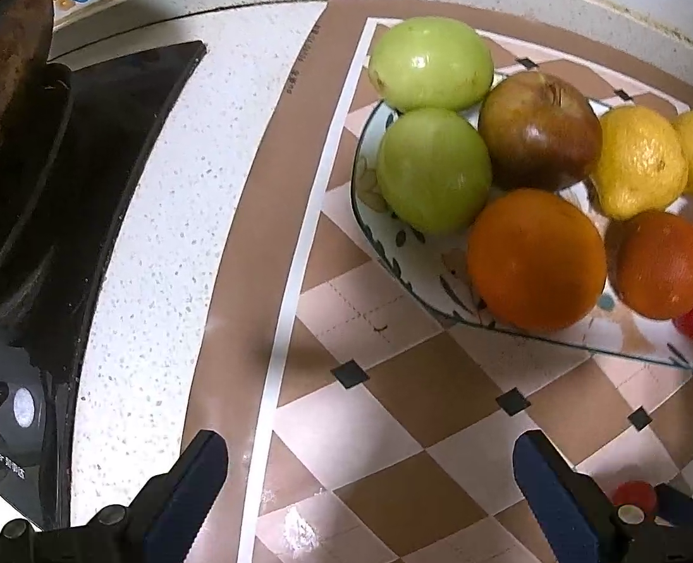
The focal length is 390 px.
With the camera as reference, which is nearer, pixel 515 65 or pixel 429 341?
pixel 429 341

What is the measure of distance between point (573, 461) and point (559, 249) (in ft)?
0.380

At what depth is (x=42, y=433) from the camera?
0.636 ft

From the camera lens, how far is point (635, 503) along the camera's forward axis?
0.430 ft

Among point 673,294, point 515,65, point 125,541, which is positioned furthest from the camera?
point 515,65

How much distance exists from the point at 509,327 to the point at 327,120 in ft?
0.546

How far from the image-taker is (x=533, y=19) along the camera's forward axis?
245 mm

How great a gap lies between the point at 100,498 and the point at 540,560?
10.49 inches

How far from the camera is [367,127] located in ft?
0.640

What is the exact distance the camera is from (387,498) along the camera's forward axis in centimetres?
16.9

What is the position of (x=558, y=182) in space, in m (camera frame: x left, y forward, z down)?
(-0.099, 0.161, -0.049)

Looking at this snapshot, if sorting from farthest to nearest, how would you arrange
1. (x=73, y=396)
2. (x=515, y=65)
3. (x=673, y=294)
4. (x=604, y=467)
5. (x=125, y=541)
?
(x=515, y=65), (x=73, y=396), (x=604, y=467), (x=673, y=294), (x=125, y=541)

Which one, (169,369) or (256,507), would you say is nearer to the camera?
(256,507)

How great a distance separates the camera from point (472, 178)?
15.5 centimetres

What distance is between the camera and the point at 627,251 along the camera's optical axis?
15.1 centimetres

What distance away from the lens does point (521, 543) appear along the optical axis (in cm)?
15.3

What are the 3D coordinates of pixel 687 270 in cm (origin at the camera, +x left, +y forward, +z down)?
(-15.5, 12.7, -1.1)

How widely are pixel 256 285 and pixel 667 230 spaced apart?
0.695 ft

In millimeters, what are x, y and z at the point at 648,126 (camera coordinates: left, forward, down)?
(-148, 139, -83)

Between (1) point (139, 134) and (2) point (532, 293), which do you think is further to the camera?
(1) point (139, 134)

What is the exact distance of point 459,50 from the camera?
5.98 inches

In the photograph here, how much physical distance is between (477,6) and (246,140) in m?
0.223

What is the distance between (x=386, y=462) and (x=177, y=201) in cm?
19.8
